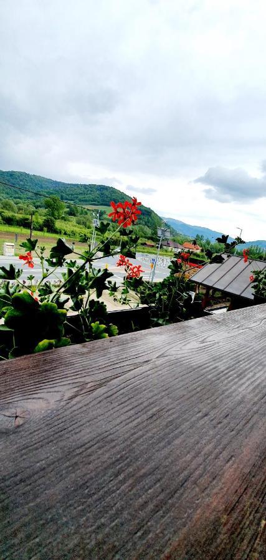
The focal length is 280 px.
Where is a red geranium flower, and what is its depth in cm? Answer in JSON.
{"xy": [125, 212], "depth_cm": 72.6}
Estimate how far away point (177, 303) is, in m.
0.832
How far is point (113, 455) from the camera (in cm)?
40.1
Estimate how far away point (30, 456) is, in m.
0.397
